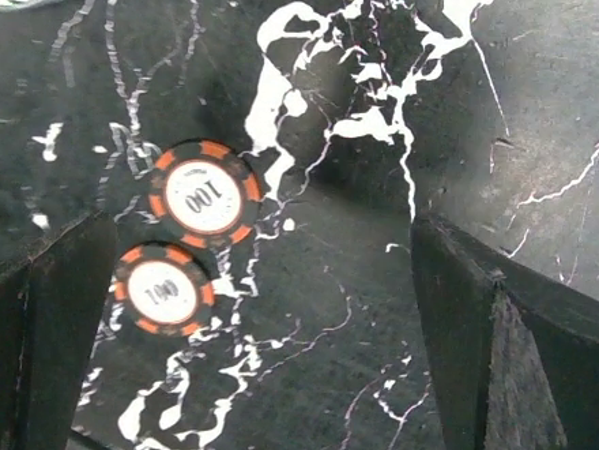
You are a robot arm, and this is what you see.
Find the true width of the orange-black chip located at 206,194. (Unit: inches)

I'd estimate 1.6 inches.

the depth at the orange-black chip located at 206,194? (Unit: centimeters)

Around 20.3 centimeters.

